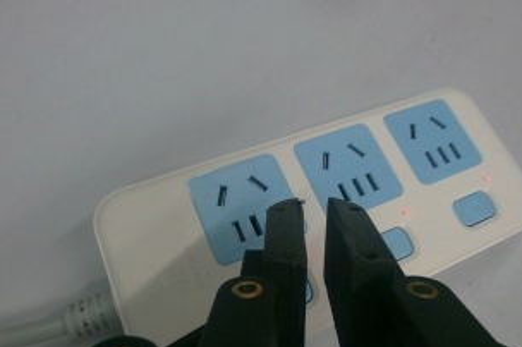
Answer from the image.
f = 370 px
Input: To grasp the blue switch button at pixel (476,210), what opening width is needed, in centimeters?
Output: 1.1 centimeters.
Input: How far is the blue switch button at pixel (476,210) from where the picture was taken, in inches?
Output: 5.8 inches.
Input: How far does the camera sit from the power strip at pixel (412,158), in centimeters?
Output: 15.1 centimeters.
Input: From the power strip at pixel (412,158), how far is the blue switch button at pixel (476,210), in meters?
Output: 0.032 meters.
